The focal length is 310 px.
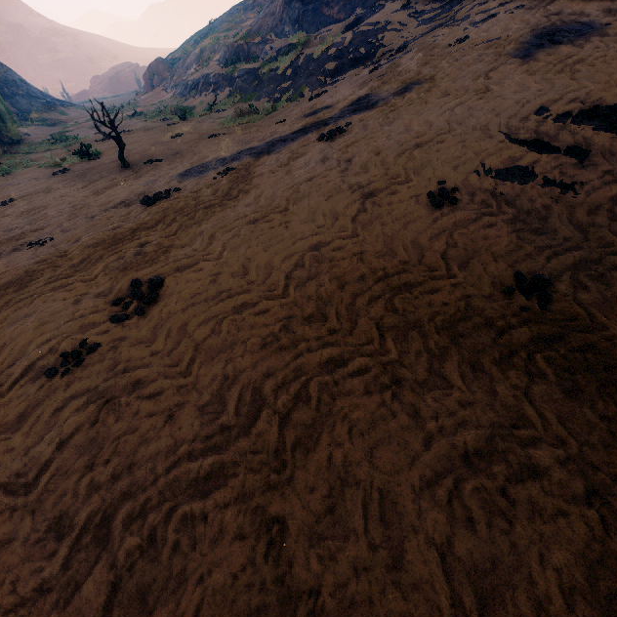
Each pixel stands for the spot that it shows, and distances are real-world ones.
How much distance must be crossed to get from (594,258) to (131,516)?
16.8 ft

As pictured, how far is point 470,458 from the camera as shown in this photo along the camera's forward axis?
2188 mm

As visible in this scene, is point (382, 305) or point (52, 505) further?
point (382, 305)

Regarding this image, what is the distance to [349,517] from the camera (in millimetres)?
2020

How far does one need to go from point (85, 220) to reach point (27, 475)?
6.10 meters

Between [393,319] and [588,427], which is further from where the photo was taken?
[393,319]

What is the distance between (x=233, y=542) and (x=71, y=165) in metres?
15.0

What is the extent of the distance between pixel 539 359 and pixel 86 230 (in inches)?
308

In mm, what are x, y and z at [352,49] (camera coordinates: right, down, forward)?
(1888, -10959, 13274)

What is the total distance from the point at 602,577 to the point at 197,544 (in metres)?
2.32

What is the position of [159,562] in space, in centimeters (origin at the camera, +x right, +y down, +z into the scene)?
(-94, 161, 198)

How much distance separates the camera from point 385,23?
1279 centimetres

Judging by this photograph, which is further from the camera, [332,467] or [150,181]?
[150,181]

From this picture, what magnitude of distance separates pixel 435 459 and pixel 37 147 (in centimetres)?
2353

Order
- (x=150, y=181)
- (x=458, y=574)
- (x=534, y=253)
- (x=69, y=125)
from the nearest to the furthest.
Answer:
1. (x=458, y=574)
2. (x=534, y=253)
3. (x=150, y=181)
4. (x=69, y=125)

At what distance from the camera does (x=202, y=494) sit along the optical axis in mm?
2266

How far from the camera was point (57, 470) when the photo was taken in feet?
8.44

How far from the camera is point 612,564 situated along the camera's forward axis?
167cm

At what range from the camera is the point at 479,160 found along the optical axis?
4.81m

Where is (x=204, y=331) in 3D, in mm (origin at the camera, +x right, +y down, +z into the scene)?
(-1182, 262, 3564)

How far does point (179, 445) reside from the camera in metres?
2.58

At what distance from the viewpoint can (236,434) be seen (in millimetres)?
2582

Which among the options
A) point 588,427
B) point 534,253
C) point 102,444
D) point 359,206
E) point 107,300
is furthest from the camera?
point 359,206
